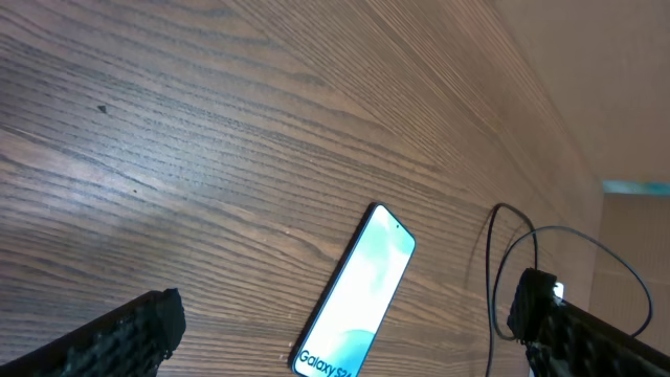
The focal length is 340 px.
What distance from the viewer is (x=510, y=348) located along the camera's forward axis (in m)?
0.54

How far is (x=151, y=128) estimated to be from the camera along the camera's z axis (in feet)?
0.64

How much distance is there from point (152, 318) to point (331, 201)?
0.21m

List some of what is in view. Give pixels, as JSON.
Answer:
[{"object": "thin teal band", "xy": [635, 187]}]

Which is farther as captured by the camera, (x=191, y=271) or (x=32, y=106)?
(x=191, y=271)

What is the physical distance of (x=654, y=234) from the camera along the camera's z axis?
0.83 m

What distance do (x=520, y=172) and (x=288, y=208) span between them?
440 millimetres

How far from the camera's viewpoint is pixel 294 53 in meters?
0.26

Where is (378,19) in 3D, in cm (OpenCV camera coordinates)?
(4.0, -15.9, 31.6)

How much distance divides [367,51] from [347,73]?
1.41 inches

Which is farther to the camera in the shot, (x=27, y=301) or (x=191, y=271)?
(x=191, y=271)

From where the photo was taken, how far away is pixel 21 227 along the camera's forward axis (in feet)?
0.52

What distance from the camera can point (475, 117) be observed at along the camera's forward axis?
440 millimetres

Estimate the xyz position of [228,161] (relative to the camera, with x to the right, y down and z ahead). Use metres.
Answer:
(-0.071, -0.018, 0.225)

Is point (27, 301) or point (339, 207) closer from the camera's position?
point (27, 301)

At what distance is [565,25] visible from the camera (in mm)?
461

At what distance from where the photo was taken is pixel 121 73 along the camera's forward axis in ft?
0.60

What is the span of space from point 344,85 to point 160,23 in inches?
5.72
